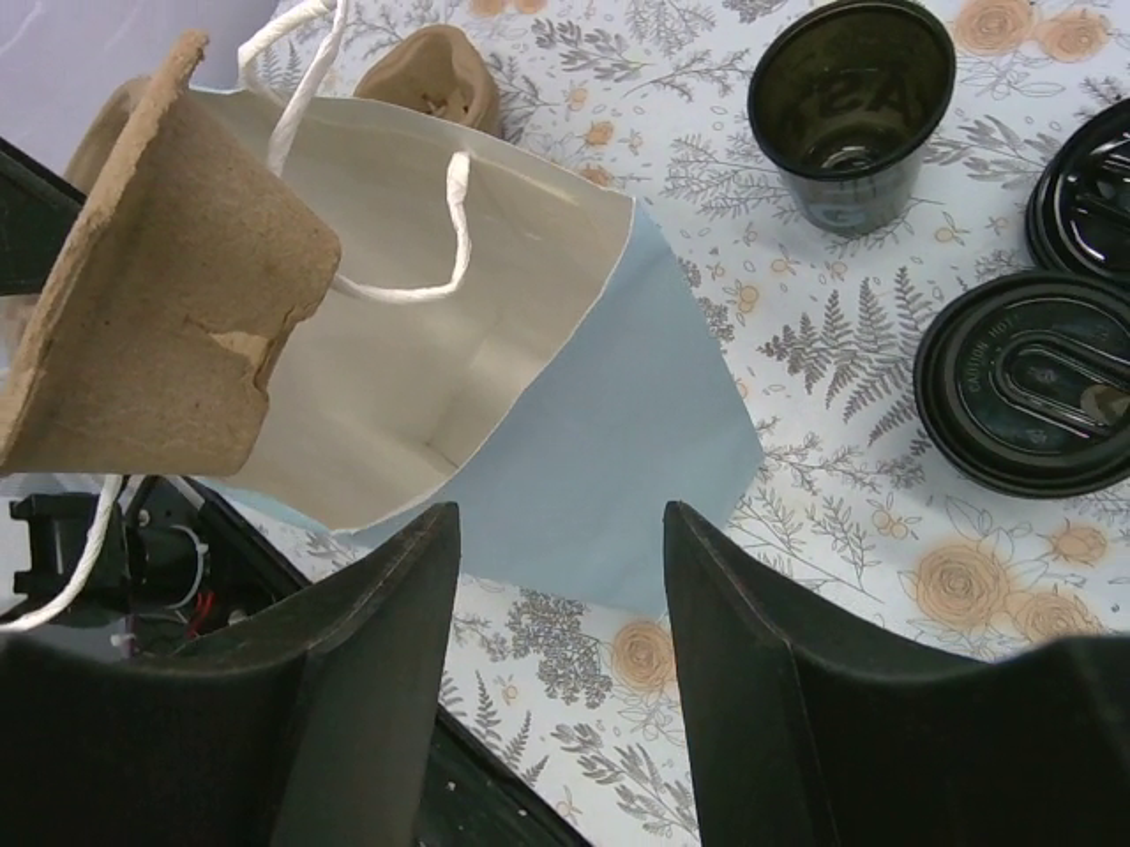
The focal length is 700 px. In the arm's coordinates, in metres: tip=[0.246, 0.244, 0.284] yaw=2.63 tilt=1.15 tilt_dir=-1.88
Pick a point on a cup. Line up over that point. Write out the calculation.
Cup: pixel (853, 87)
Where the gripper would land: (763, 567)
Offset right in the picture ≈ 0.073 m
Offset up in the picture ≈ 0.250 m
Picture right, in the arm's axes = (cos(yaw), sin(yaw)) = (cos(2.63), sin(2.63)) = (-0.872, 0.490)
Picture up, in the arm's axes = (-sin(yaw), cos(yaw)) = (-0.490, -0.872)
Move = offset right × picture right + offset up × picture up = 0.073 × (-0.872, 0.490) + 0.250 × (-0.490, -0.872) = (-0.186, -0.182) m
Target = tip + move = (0.246, 0.244) + (-0.186, -0.182) = (0.060, 0.062) m
Length of the move = √((-0.186)² + (-0.182)²) = 0.260 m
Already lined up (within 0.02 m)? 0.260 ≥ 0.02, so no
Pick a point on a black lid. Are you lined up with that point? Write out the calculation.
Black lid: pixel (1021, 366)
Where the gripper would land: (763, 567)
Offset right in the picture ≈ 0.118 m
Offset up in the picture ≈ 0.070 m
Picture right, in the arm's axes = (cos(yaw), sin(yaw)) = (cos(2.63), sin(2.63)) = (-0.872, 0.490)
Picture up, in the arm's axes = (-sin(yaw), cos(yaw)) = (-0.490, -0.872)
Move = offset right × picture right + offset up × picture up = 0.118 × (-0.872, 0.490) + 0.070 × (-0.490, -0.872) = (-0.137, -0.003) m
Target = tip + move = (0.246, 0.244) + (-0.137, -0.003) = (0.109, 0.241) m
Length of the move = √((-0.137)² + (-0.003)²) = 0.137 m
Lined up (within 0.02 m)? 0.137 ≥ 0.02, so no
